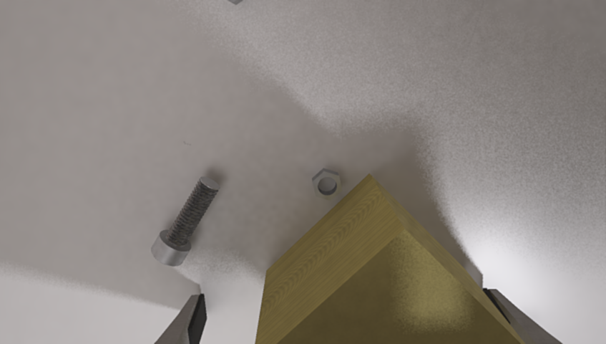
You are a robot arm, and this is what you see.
Q: How much distance separates the camera from the point at <129, 78>? A rough figure will do.
A: About 0.15 m.
Q: How much distance separates the camera from the block @ <374, 283>? A rough figure will do.
A: About 0.11 m.
Q: How much distance separates the camera from the point at <283, 59>? A rough figure will do.
A: About 0.15 m.
